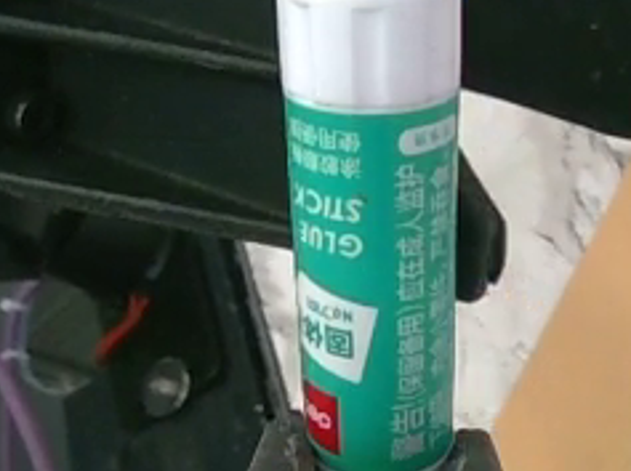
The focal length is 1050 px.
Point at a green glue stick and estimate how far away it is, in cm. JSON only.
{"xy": [368, 25], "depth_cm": 10.0}
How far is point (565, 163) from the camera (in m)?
0.445
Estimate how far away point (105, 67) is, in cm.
15.1
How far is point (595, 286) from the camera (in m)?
0.416
